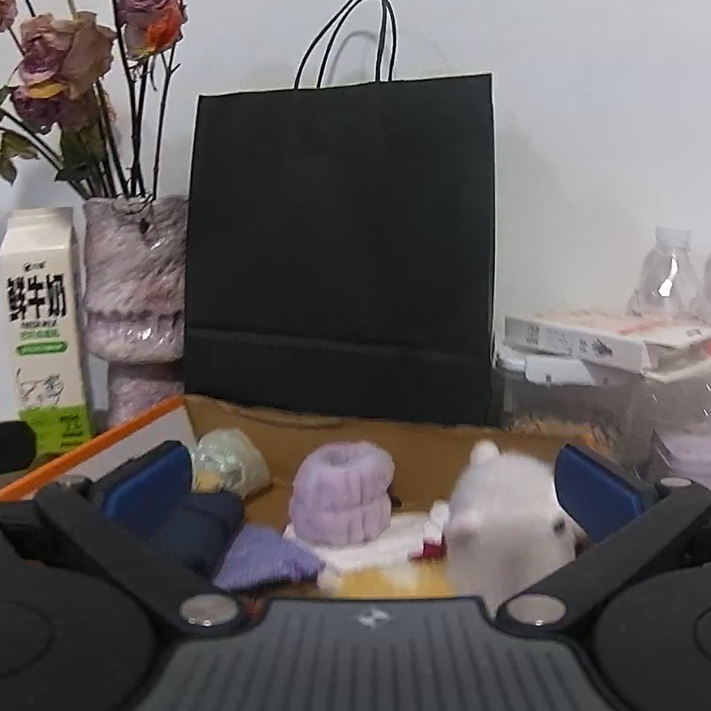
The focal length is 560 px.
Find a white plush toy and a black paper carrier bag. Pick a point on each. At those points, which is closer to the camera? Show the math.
White plush toy: pixel (509, 533), depth ≈ 20.4 cm
Black paper carrier bag: pixel (342, 219), depth ≈ 40.7 cm
Comparison: 20.4 < 40.7
Closer: white plush toy
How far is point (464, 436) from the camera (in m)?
0.39
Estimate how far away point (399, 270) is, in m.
0.40
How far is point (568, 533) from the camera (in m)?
0.21
